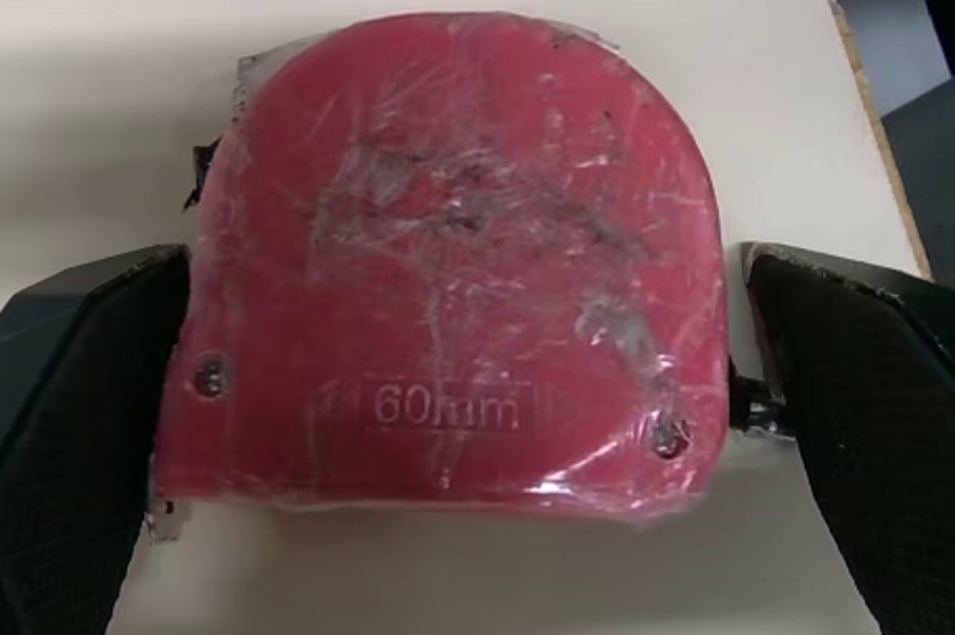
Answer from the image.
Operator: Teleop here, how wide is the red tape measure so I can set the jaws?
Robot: 5.5 centimeters
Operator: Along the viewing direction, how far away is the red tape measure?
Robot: 8.2 centimeters
